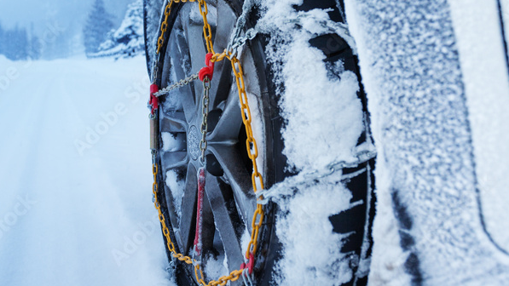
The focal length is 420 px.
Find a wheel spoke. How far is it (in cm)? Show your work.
Location: (224, 220)
Opposite edges: (209, 174), (238, 263)
Size in the image = sqrt((238 - 209)^2 + (263 - 174)^2) = 94 px
Physical size: about 16.5 cm
Depth = focal length * physical size / size in the image = 420 * 16.5 / 94 = 73.7 cm
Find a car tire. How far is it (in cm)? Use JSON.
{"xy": [289, 147], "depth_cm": 51.0}
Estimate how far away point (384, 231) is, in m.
0.430
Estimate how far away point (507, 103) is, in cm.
34.8
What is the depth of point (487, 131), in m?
0.358
